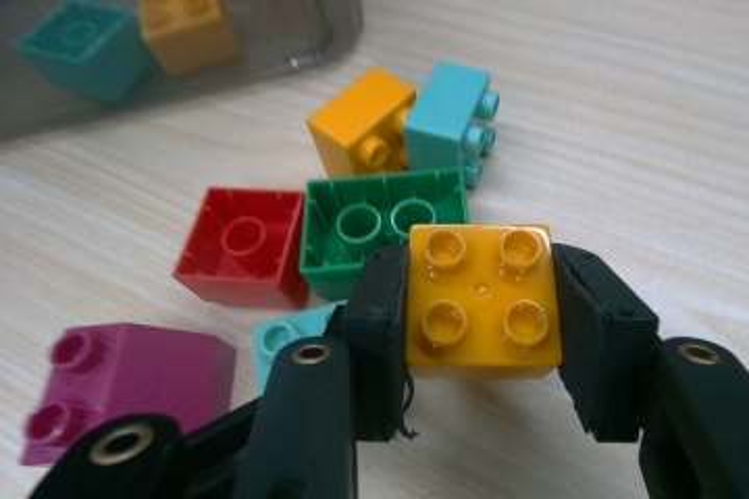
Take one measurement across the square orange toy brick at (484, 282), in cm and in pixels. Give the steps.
Physical span ≈ 3.1 cm
Opposite edges: (484, 227), (484, 377)
Span in pixels = 377 - 227 = 150 px
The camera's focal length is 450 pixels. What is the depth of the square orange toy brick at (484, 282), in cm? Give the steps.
Distance from the camera = focal length · physical span / span in pixels = 450 · 3.1 / 150 = 9.3 cm
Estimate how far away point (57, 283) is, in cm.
15.3
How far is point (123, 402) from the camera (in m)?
0.107
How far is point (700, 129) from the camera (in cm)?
17.4
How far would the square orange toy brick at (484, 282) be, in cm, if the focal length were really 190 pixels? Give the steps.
Distance from the camera = focal length · physical span / span in pixels = 190 · 3.1 / 150 = 3.9 cm
